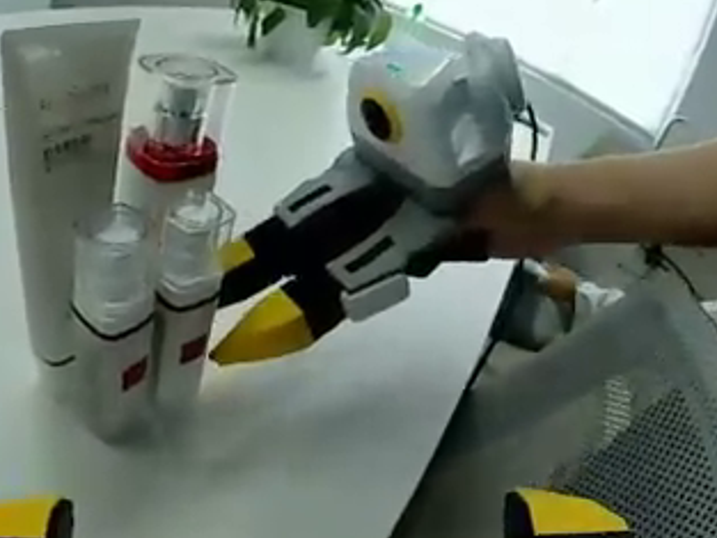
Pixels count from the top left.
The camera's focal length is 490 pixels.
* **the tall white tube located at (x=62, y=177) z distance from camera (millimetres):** 151
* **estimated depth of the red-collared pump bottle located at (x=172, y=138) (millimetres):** 196
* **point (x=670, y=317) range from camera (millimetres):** 230
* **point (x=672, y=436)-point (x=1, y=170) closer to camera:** point (x=672, y=436)
